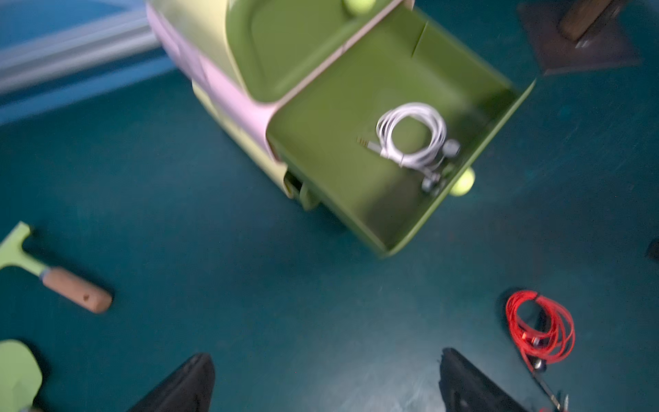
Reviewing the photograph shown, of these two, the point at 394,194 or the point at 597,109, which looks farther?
the point at 597,109

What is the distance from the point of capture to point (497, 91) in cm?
22.1

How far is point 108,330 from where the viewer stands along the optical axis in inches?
11.35

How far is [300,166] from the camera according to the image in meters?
0.202

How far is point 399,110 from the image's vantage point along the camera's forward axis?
0.249m

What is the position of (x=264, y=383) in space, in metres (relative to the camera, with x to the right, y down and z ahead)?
(-0.071, 0.177, 0.262)

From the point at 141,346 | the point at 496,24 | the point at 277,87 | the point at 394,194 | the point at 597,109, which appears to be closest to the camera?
the point at 277,87

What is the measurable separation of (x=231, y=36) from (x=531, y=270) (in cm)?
37.0

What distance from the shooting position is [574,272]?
276 mm

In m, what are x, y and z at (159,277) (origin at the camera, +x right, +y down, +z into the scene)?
(-0.221, 0.074, 0.303)

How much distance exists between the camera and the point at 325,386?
258mm

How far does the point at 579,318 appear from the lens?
261mm

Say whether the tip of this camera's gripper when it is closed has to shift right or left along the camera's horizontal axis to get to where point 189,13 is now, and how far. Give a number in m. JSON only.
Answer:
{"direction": "left", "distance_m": 0.081}

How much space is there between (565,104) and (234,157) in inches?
19.50

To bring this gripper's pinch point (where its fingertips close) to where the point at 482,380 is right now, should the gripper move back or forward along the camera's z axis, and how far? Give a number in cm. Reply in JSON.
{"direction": "back", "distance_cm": 2.3}

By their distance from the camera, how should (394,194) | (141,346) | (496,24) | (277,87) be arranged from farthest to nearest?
(496,24)
(141,346)
(394,194)
(277,87)

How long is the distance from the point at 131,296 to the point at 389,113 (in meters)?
0.382

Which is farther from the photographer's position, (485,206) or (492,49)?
(492,49)

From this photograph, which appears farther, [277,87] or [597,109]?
[597,109]

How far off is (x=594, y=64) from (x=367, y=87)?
0.389 m

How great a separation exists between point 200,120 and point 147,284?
0.241 meters

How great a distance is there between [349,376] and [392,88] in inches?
12.02

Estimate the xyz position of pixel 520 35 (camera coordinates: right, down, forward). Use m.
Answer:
(0.318, -0.279, 0.377)

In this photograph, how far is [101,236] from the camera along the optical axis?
324 millimetres

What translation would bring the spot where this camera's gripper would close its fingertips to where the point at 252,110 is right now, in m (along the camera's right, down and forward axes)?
(-0.062, -0.134, 0.097)

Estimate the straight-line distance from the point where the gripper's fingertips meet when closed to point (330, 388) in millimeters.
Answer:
206

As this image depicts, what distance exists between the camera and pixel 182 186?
0.338m
